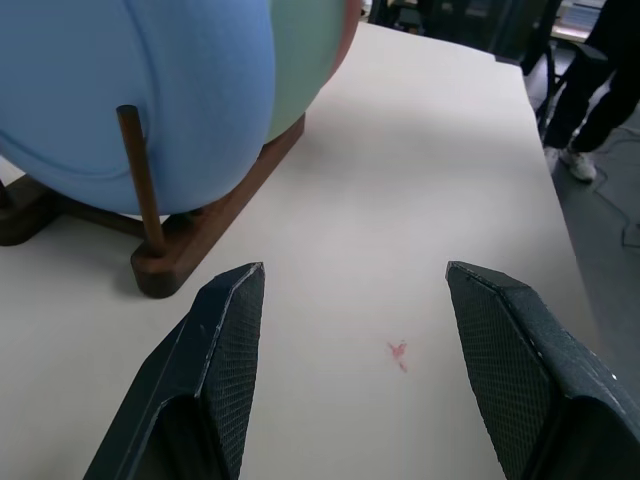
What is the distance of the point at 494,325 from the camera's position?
7.6 cm

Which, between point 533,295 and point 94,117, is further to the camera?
point 94,117

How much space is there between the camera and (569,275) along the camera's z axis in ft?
0.83

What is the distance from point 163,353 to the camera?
6.5 centimetres

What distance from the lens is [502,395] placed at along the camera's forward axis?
0.239ft

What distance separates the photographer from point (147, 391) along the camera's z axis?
0.196 feet

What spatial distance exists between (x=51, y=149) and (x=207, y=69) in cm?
10.1

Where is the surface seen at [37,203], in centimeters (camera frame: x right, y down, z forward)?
(-16.2, -2.2, 22.2)

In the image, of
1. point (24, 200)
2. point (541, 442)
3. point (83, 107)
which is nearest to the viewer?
point (541, 442)

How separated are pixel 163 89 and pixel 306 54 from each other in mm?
96

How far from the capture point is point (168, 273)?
0.20m

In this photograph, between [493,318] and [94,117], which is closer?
[493,318]

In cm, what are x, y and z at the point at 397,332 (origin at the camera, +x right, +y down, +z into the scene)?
(3.9, 4.7, 20.3)

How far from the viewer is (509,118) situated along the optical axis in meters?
0.44

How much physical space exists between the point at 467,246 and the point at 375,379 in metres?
0.12

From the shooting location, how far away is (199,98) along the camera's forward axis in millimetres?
147

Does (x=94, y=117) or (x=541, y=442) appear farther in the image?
(x=94, y=117)

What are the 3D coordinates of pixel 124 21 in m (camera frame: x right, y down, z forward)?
(-0.066, -0.074, 0.130)

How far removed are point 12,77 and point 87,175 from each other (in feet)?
0.16

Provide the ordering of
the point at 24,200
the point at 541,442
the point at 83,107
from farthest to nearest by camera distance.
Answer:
the point at 24,200 → the point at 83,107 → the point at 541,442

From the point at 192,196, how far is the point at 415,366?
135 mm

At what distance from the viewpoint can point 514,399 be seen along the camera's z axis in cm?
6.9

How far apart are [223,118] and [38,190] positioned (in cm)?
14.7
